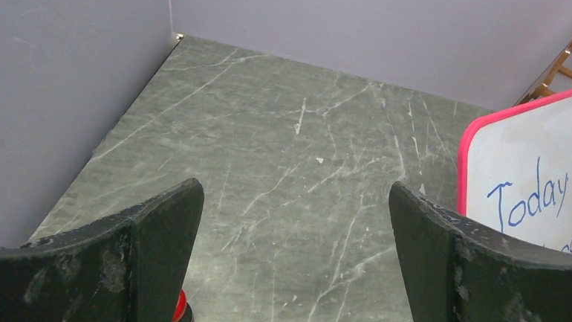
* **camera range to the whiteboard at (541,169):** 30 centimetres.
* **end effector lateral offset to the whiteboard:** 22 centimetres to the right.
